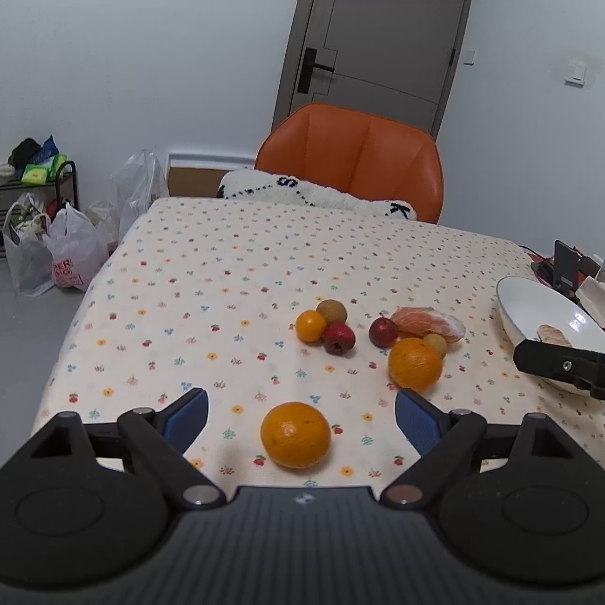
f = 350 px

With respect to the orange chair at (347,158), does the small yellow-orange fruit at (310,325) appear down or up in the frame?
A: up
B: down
B: down
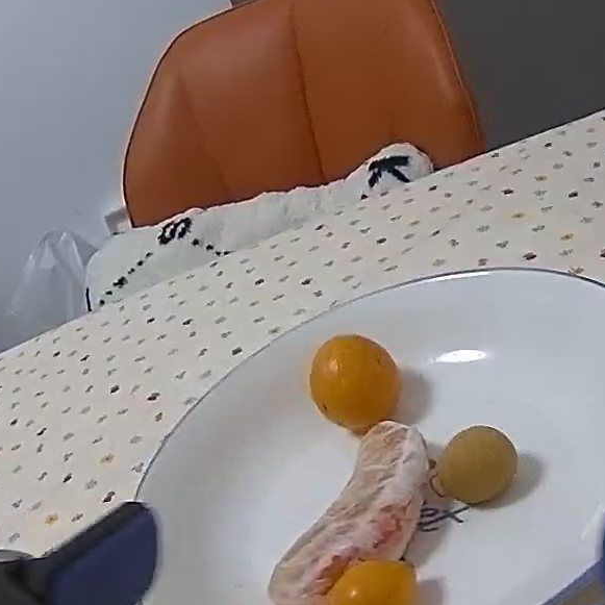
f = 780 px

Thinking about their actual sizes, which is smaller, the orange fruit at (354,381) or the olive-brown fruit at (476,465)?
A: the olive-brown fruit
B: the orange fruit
A: the olive-brown fruit
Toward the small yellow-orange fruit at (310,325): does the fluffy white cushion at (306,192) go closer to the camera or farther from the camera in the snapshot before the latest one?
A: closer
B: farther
A: closer
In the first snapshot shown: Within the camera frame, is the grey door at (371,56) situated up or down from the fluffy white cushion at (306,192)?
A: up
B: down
A: up
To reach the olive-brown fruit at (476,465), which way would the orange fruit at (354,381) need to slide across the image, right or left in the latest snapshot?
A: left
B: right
B: right
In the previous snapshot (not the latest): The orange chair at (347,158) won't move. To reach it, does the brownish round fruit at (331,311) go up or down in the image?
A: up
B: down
A: up
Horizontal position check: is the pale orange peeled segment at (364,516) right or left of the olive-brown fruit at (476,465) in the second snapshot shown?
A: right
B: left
B: left
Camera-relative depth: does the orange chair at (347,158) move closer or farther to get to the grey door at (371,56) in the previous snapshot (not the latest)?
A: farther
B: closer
A: farther
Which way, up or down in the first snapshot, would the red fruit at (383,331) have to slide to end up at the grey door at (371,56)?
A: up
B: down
A: up
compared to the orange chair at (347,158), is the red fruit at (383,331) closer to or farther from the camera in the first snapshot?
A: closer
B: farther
A: closer
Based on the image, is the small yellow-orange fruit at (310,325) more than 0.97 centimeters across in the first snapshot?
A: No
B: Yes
B: Yes
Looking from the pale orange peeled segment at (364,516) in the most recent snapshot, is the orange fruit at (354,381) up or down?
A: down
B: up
B: up
